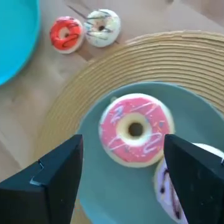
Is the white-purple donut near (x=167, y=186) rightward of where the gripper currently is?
yes

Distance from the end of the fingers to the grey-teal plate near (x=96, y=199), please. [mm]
The fingertips are 176 millimeters from the grey-teal plate near (x=96, y=199).

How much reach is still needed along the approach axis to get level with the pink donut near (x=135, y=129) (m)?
About 0.110 meters, forward only.

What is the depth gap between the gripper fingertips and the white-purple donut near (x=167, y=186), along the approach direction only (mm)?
69 millimeters ahead.

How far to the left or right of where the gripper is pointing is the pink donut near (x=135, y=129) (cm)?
Maybe 1.9 centimeters to the right.

